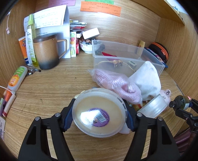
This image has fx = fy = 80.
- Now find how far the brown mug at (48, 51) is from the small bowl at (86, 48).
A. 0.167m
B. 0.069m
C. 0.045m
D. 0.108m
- A.
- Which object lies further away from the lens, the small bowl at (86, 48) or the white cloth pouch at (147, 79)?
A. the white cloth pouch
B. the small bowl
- B.
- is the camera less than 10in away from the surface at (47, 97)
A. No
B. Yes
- B.
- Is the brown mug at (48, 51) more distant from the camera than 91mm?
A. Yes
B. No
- A.
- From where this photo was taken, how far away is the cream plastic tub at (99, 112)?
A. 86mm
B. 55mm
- A.
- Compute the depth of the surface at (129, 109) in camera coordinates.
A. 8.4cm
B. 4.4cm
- A.
